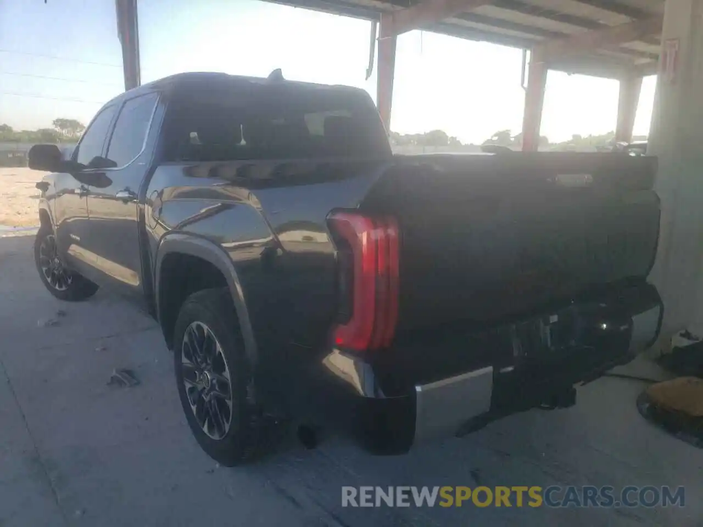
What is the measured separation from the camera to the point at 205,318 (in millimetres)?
2414

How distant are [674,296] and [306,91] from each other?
3038mm

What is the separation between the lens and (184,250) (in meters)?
2.50

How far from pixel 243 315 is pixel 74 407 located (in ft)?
5.67

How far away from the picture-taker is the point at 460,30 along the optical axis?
13.4 metres

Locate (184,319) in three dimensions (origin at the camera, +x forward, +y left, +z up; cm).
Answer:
(260, 81, -27)

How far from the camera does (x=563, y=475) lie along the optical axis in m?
2.55

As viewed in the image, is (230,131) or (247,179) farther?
(230,131)

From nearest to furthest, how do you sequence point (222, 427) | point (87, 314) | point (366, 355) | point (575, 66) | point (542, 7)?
point (366, 355)
point (222, 427)
point (87, 314)
point (542, 7)
point (575, 66)

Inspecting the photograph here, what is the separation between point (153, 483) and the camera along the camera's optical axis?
247cm

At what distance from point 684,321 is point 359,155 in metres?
2.67

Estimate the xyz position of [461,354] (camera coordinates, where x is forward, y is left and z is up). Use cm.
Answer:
(180, -37, -30)

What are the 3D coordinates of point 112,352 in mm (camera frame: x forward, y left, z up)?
(4059, 1799, -671)

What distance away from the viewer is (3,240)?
8758mm

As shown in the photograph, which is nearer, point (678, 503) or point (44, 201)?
point (678, 503)

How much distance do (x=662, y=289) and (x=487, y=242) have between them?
284cm

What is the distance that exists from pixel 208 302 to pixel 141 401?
4.12 ft

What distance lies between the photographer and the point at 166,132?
10.3 feet

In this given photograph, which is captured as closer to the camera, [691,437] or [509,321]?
[509,321]

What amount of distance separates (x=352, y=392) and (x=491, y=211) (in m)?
0.77

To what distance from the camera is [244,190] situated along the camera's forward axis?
2.10 metres

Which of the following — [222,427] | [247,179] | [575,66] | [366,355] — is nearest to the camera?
[366,355]

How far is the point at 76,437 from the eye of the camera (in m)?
2.85
